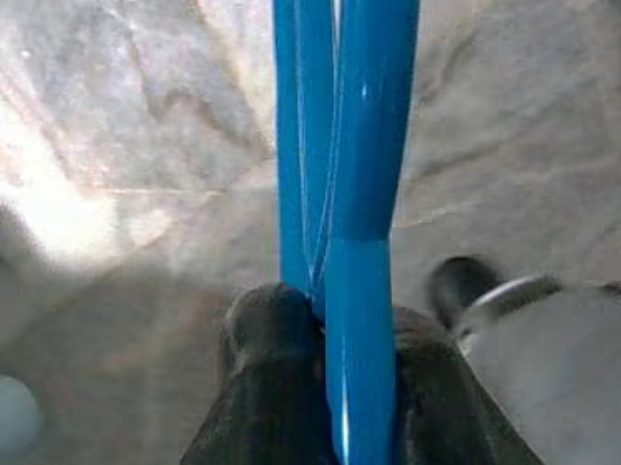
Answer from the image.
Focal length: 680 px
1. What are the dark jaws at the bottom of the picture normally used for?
Gripping and holding objects
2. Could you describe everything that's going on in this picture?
Two dark gripper fingers at the bottom are up against a glossy blue object made of long, narrow bars that run up to the top of the view. Behind it is a grey and tan marbled surface with a bright patch of light on the left. A blurry dark and silvery item sits at the lower right, and part of a pale rounded shape shows at the lower left edge.
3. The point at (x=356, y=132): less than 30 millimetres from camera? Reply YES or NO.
NO
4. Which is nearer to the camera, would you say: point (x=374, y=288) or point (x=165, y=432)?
point (x=374, y=288)
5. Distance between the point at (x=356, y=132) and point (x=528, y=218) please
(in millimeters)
578 millimetres
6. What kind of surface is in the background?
It is a grey and tan surface with a veined, marble-like pattern.
